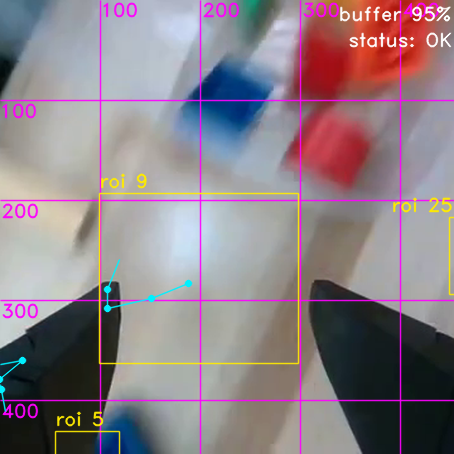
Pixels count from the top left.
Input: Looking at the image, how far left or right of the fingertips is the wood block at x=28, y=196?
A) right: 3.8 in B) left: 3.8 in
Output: B) left: 3.8 in
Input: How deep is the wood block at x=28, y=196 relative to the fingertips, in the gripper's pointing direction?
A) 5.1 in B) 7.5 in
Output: A) 5.1 in
